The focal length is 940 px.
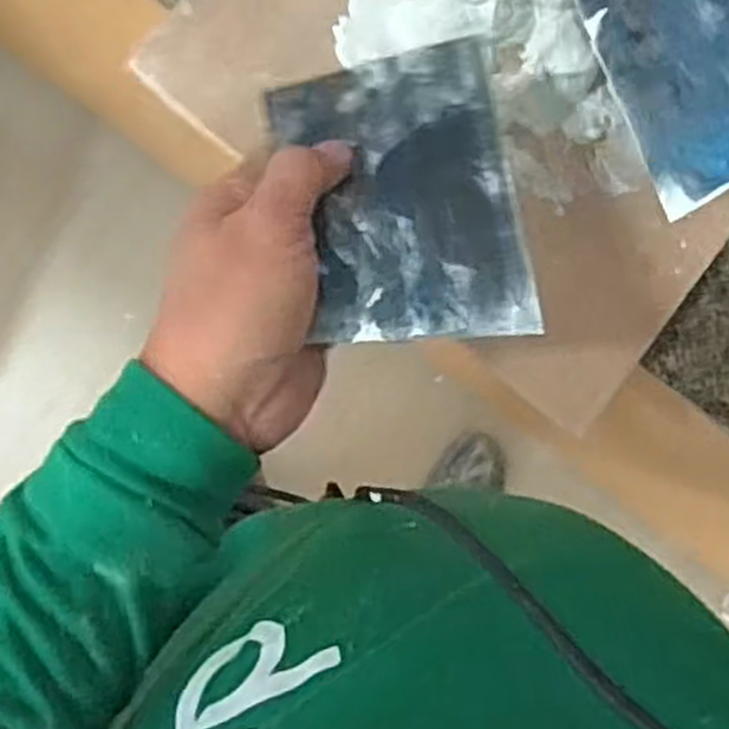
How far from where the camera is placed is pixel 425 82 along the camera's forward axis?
410mm

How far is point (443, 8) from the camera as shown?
0.470 meters

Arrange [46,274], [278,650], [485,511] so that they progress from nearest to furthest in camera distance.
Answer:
[278,650] → [485,511] → [46,274]

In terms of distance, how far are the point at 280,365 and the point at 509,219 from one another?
0.370ft

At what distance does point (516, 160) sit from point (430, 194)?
0.390 ft

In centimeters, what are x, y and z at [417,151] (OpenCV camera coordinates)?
(2.4, -9.1, 39.9)

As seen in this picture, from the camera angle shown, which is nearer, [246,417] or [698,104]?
[246,417]

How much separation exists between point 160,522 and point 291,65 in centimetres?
25.7

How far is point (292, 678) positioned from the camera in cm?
31.1

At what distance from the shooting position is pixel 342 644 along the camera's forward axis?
316 millimetres

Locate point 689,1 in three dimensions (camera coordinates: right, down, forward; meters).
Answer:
(0.142, -0.158, 0.394)

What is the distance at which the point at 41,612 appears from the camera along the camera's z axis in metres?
0.333

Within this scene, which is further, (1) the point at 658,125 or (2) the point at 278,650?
(1) the point at 658,125

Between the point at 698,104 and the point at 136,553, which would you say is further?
the point at 698,104

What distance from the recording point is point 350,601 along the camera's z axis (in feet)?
1.116

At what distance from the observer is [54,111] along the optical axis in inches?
53.50

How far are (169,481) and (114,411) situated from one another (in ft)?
0.105

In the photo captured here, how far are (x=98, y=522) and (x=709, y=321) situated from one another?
0.353 m

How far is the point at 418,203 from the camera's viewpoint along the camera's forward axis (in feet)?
1.280

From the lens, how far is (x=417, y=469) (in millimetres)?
1379

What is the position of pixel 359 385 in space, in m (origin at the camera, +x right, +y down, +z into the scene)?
(-0.003, 0.030, 1.361)

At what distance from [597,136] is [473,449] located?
88.6cm

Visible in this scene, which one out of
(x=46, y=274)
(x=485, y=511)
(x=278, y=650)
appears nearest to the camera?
(x=278, y=650)
